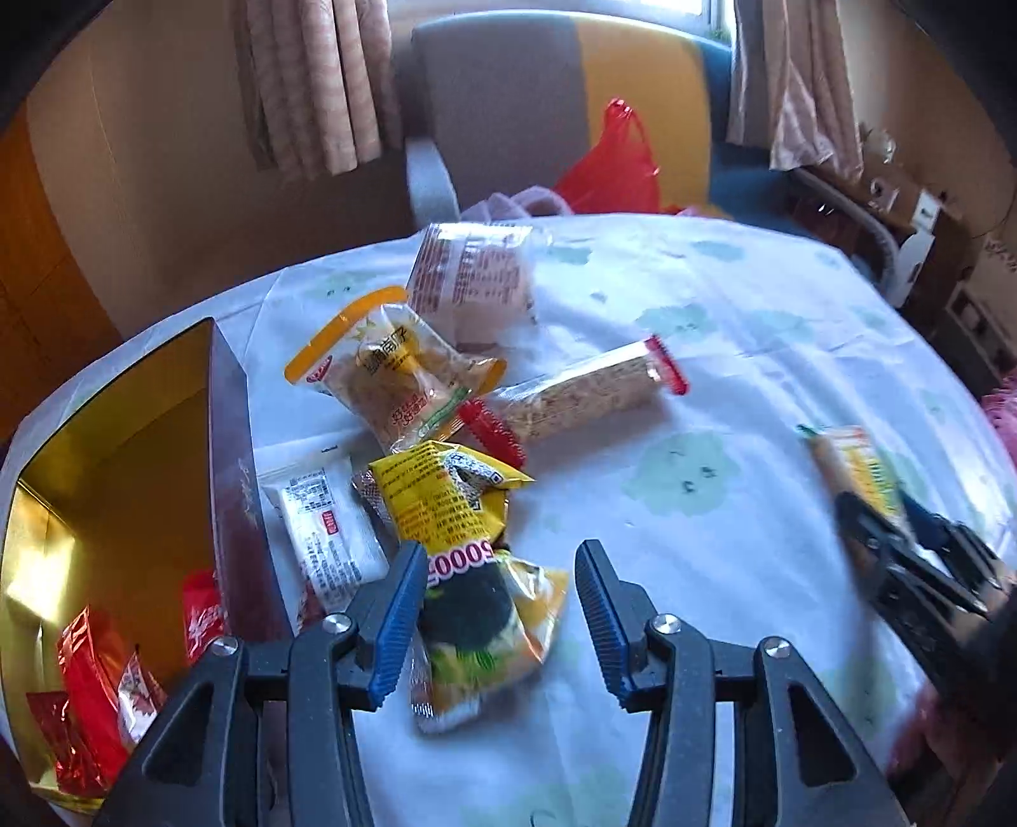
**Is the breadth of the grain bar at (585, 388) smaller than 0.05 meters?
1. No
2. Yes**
2

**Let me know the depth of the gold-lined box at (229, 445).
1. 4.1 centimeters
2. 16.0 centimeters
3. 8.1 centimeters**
2

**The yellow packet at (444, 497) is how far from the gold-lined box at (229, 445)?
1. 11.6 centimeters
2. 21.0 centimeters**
1

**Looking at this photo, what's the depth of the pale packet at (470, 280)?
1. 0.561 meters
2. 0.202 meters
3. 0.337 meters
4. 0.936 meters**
2

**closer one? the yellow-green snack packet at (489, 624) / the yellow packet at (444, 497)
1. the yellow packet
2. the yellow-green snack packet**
2

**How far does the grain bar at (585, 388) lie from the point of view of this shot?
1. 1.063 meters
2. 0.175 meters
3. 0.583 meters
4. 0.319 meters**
2

